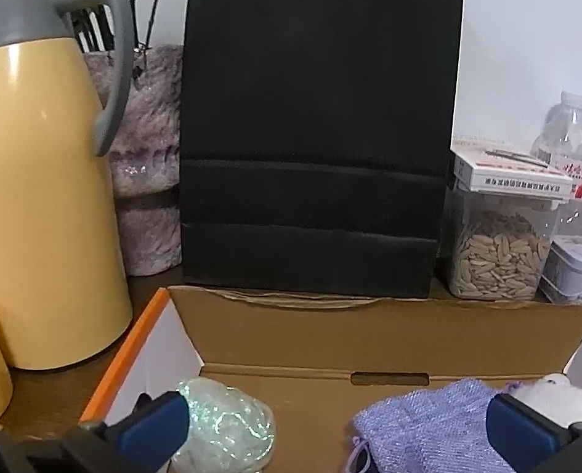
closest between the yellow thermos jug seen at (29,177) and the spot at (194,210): the yellow thermos jug seen at (29,177)
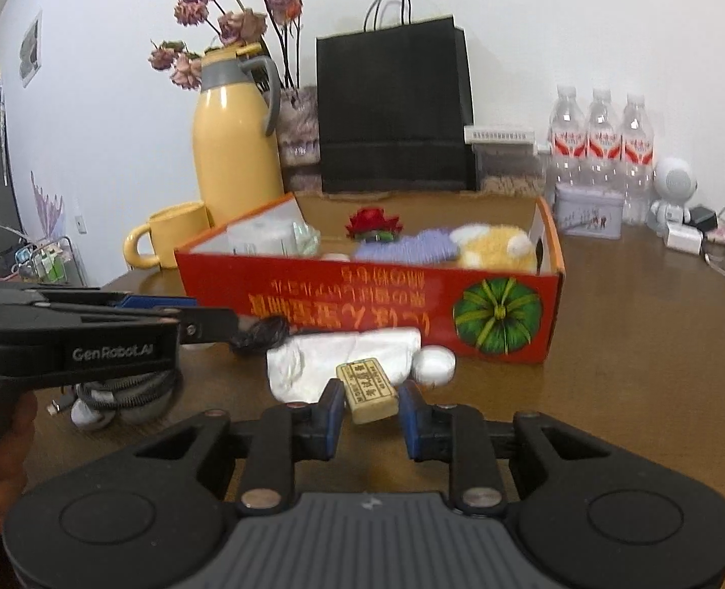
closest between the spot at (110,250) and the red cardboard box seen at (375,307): the red cardboard box seen at (375,307)
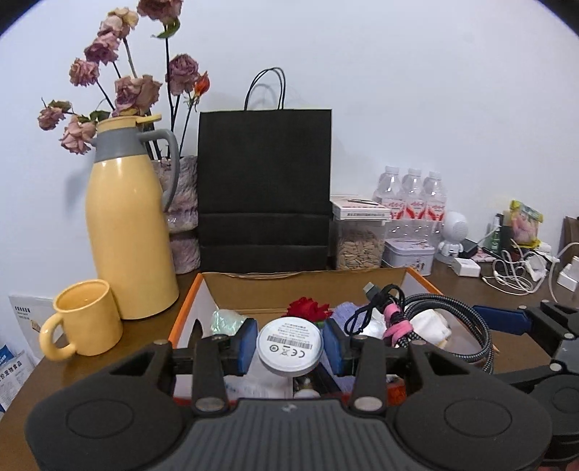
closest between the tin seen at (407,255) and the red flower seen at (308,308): the red flower
